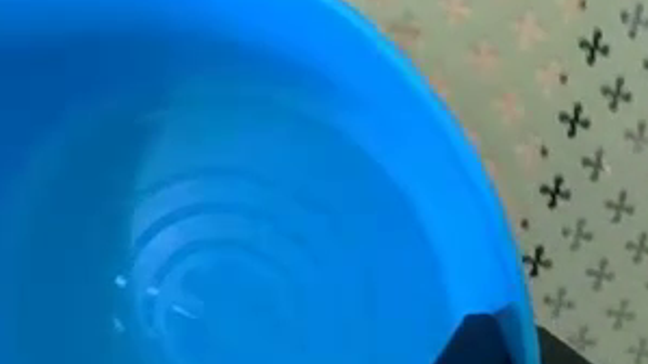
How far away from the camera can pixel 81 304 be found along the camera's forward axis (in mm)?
147

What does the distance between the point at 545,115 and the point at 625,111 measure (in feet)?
0.06

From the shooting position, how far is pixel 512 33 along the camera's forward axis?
0.14 metres

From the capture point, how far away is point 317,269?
138mm

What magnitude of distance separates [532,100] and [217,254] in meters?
0.07

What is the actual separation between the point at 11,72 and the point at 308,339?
0.227 ft

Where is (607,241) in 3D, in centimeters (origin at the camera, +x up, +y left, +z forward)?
(-1.3, -6.3, 14.8)

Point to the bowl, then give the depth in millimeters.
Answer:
[241, 267], 142 millimeters

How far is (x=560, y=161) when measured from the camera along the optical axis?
0.14 m

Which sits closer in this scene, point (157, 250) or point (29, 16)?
point (29, 16)

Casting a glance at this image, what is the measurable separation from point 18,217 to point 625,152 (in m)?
0.12

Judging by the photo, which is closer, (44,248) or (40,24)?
(40,24)

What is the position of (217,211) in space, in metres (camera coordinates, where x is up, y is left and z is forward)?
(-0.006, 0.020, 0.141)

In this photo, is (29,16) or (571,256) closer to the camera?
(29,16)

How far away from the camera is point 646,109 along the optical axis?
14.5 centimetres

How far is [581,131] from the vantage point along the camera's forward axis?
0.14 meters

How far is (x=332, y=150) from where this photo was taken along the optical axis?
0.13 metres

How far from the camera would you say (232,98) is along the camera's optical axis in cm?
13.1
